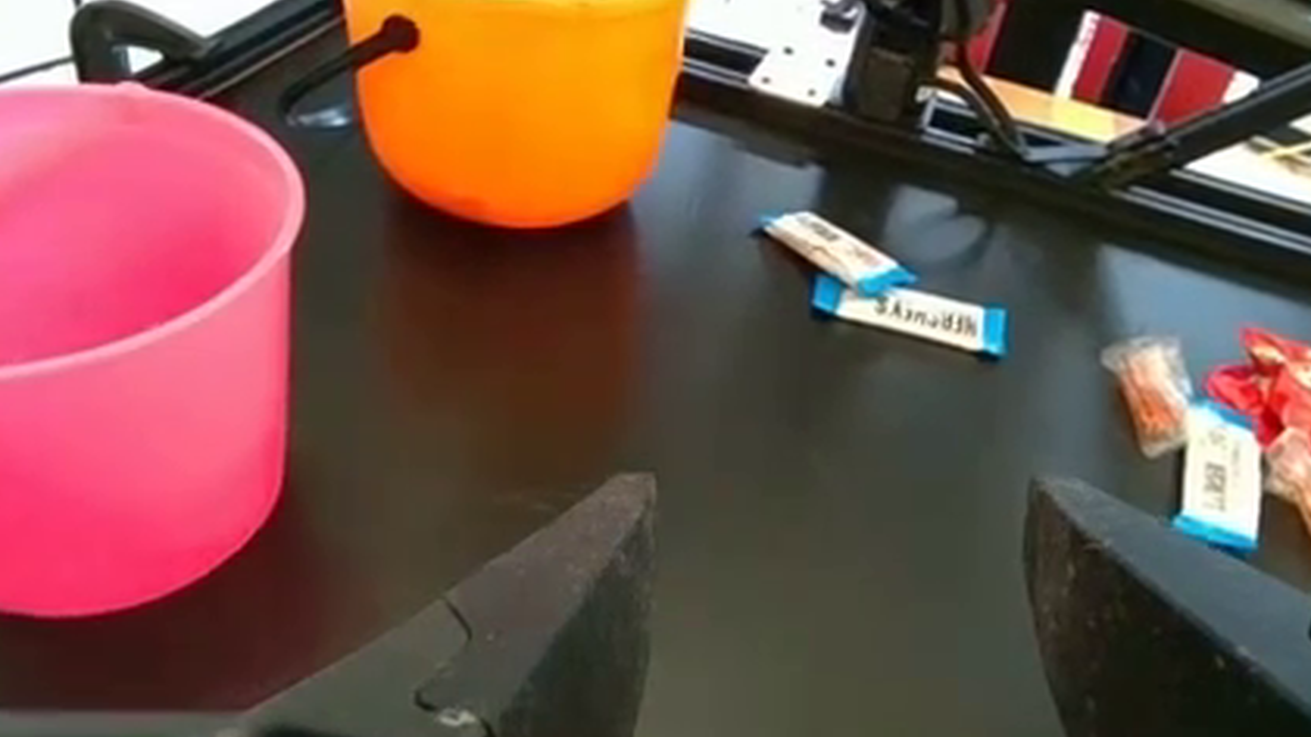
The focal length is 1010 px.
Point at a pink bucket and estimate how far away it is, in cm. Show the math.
Location: (4, 257)
Opposite edges: (6, 92), (6, 610)
Size in pixels = 610 - 92 = 518 px
Real size ≈ 16.5 cm
Distance = focal length × real size / size in pixels = 1010 × 16.5 / 518 = 32.2 cm
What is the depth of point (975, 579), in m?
0.384
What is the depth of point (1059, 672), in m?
0.096
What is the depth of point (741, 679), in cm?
33.5
